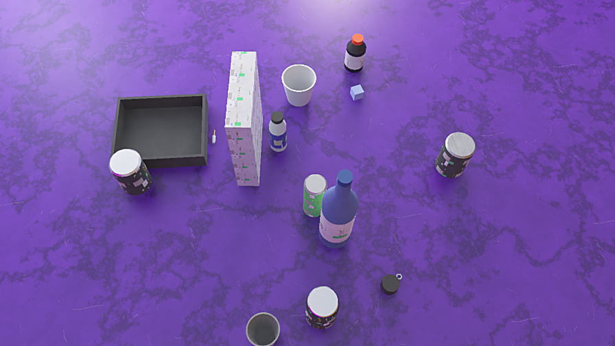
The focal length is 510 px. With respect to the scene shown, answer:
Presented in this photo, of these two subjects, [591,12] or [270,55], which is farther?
[591,12]

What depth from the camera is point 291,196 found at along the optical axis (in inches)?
50.11

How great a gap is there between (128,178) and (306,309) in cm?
50.9

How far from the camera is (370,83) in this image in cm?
144.3

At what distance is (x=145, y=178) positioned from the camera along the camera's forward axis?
123.0cm

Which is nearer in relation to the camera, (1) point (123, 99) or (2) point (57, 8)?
(1) point (123, 99)

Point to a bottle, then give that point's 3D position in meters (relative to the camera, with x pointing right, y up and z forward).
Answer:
(355,54), at (0.130, 0.324, 1.391)

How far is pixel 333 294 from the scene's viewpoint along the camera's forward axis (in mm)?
1044

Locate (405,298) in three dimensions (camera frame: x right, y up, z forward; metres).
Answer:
(0.225, -0.286, 1.160)

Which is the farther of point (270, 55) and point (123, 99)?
point (270, 55)

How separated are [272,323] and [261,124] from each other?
0.507m

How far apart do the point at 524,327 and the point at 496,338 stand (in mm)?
70

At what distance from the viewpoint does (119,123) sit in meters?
1.320

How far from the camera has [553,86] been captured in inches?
57.15

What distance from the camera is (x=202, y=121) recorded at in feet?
4.307

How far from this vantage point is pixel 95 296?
1146mm

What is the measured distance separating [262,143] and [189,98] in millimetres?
231

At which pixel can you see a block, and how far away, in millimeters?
(357, 92), 1394 millimeters

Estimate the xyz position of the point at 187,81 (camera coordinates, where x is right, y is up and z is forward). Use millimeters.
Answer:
(-337, 258, 1433)
